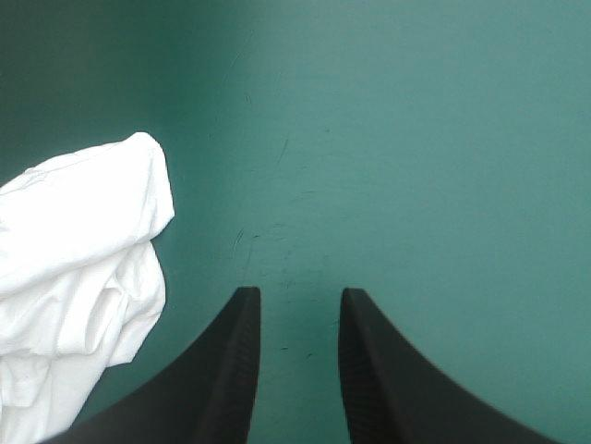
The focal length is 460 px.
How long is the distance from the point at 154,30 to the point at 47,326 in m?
0.261

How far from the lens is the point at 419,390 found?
0.074 metres

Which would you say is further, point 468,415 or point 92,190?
point 92,190

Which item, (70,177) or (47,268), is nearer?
(47,268)

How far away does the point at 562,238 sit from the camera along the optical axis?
1.161 feet

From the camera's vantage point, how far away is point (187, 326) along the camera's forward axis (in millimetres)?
355

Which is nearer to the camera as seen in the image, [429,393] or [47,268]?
[429,393]

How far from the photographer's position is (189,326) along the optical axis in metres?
0.355

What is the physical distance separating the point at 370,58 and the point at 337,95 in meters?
0.044

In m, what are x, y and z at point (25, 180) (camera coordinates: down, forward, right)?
(-0.016, 0.376, -0.220)

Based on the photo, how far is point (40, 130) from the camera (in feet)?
1.295

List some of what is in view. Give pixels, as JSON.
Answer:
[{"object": "T-shirt", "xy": [84, 240]}]

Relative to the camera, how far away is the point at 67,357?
0.345 m

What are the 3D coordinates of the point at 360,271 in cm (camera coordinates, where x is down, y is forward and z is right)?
(5.5, 35.7, 5.2)

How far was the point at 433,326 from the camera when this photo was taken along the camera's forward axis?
1.133 ft

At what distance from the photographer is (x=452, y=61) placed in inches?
15.34

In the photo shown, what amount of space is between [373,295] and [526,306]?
0.113 m

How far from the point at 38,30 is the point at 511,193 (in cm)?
43.2
